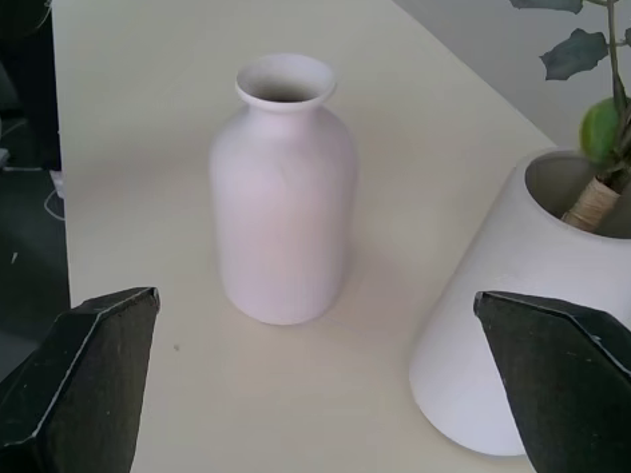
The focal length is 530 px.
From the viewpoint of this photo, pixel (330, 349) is 11.9 inches away.
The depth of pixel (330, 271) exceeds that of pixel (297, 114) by 2.7 inches.
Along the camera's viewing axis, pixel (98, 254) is 13.2 inches out.
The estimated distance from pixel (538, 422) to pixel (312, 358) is 8.6 inches.
